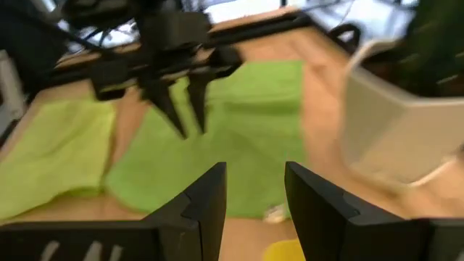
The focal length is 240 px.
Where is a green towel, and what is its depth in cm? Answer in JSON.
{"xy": [251, 138], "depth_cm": 34.3}
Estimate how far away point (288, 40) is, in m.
0.53
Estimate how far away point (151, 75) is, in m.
0.25
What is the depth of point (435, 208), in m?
0.25
